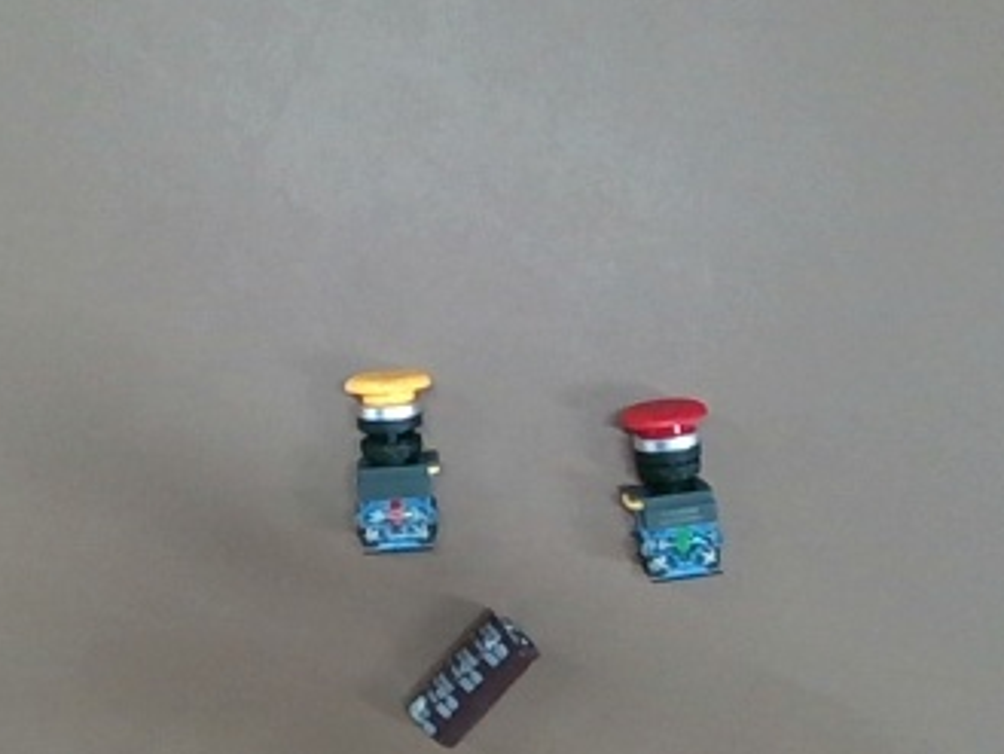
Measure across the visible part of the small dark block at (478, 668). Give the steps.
Real size ≈ 6.5 cm
Opposite edges: (422, 731), (516, 627)
Size in the image = √((516 − 422)² + (731 − 627)²) = 140 px
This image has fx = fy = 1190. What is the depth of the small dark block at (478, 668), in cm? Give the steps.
Depth = focal length × real size ÷ size in the image = 1190 × 6.5 ÷ 140 = 55.2 cm
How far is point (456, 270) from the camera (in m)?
0.54
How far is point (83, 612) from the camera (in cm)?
57.2
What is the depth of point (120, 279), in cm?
55.1
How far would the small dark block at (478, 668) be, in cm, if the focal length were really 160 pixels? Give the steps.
Depth = focal length × real size ÷ size in the image = 160 × 6.5 ÷ 140 = 7.4 cm
